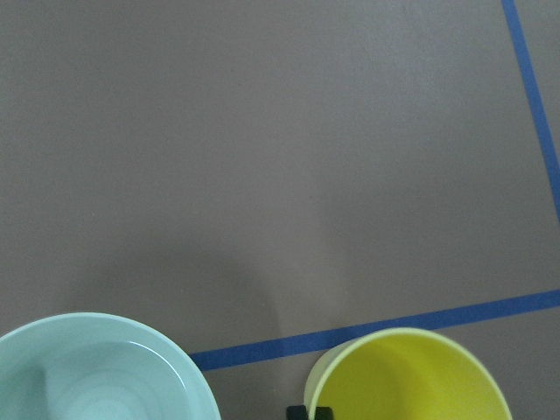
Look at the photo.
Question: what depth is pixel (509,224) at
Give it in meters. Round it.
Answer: Somewhere near 0.26 m.

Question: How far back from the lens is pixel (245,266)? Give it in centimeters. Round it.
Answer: Roughly 23 cm.

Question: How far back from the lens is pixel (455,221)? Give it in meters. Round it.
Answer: The camera is 0.25 m from pixel (455,221).

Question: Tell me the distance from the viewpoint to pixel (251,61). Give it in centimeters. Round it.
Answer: Pixel (251,61) sits about 25 cm away.

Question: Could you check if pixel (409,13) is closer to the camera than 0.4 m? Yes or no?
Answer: yes

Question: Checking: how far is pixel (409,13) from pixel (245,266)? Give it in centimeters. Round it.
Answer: ~20 cm

